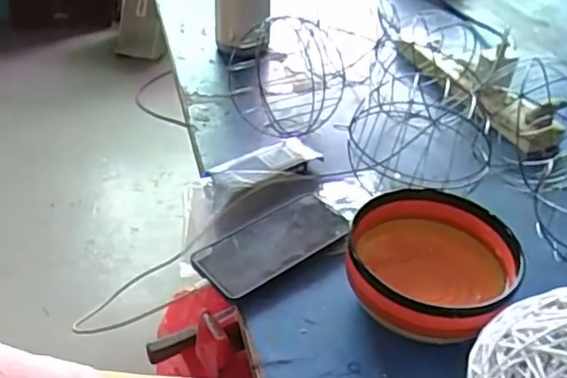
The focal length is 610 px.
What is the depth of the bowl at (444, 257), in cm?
55.4
